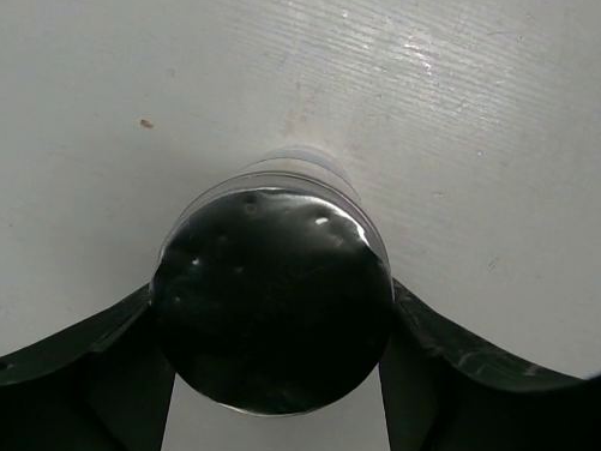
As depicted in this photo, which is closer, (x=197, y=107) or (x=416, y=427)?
(x=416, y=427)

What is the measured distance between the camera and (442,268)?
257mm

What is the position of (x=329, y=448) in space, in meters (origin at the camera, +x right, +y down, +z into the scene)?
(0.017, 0.134, 0.282)

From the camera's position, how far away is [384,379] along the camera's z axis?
0.128 metres

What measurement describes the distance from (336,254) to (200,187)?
161mm

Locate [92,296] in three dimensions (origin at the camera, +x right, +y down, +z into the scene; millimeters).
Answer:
(-119, 41, 268)

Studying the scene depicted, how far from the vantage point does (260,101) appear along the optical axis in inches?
9.56

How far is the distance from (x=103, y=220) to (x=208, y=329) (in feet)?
0.570

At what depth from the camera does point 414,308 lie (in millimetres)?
109

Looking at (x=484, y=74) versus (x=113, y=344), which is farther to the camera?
(x=484, y=74)

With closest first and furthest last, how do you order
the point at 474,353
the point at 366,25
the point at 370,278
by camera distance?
the point at 474,353 → the point at 370,278 → the point at 366,25

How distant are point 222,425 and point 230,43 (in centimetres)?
21.7

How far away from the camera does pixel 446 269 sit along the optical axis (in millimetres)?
257

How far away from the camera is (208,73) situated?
0.791 ft

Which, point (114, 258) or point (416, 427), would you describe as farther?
point (114, 258)

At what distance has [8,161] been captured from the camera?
254 mm

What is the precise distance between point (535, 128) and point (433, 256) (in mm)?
83

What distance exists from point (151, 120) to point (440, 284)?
0.586 ft

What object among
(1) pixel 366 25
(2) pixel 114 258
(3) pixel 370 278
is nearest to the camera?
(3) pixel 370 278

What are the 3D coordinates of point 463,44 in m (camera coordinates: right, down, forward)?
(0.081, -0.089, 0.234)

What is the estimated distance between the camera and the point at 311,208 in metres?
0.106

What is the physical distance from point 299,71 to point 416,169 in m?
0.079

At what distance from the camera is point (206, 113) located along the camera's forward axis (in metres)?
0.245
